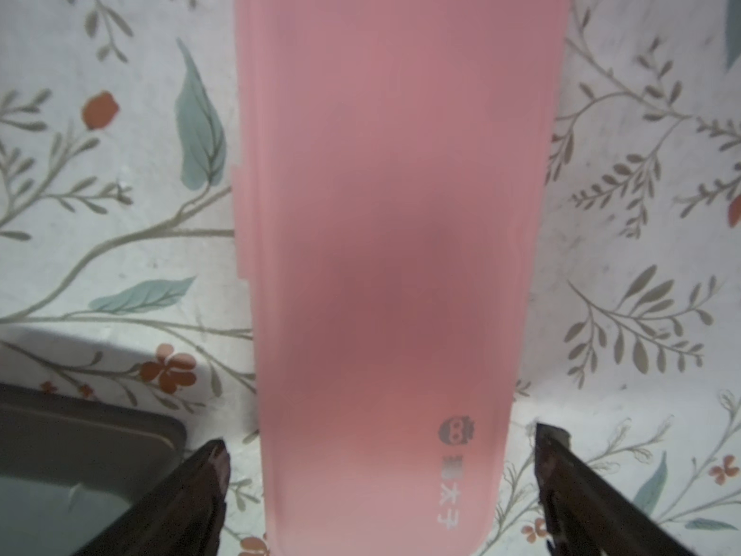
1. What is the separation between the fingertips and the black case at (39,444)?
92mm
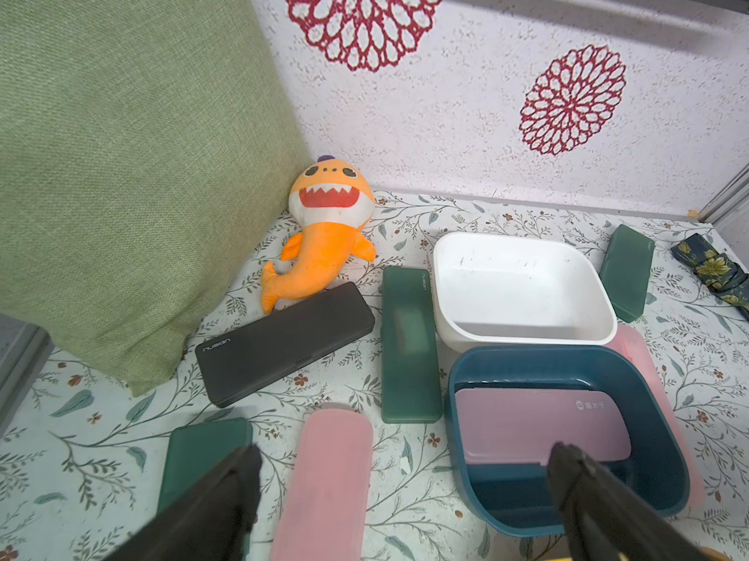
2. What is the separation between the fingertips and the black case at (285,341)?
313mm
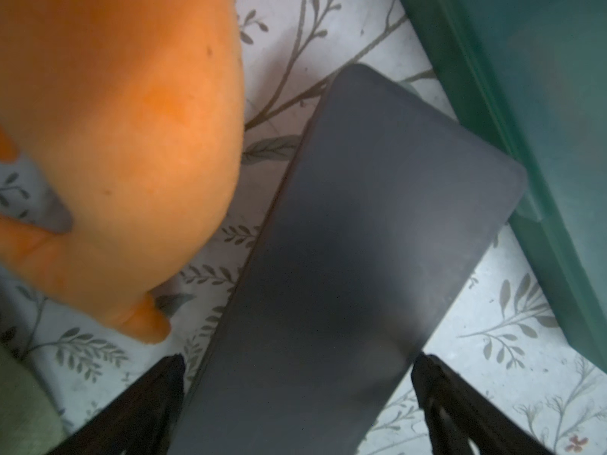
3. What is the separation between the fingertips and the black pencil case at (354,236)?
53mm
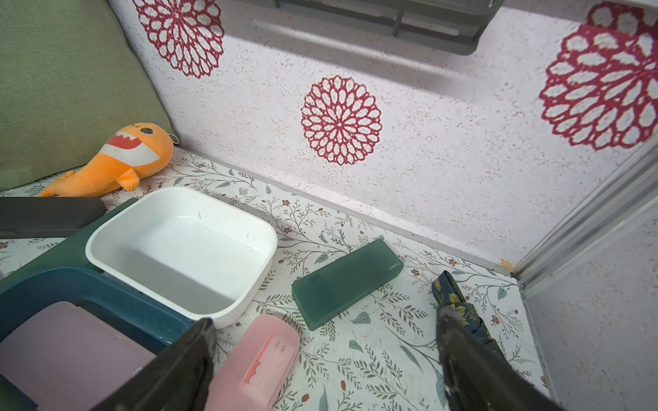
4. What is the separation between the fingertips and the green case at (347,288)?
296mm
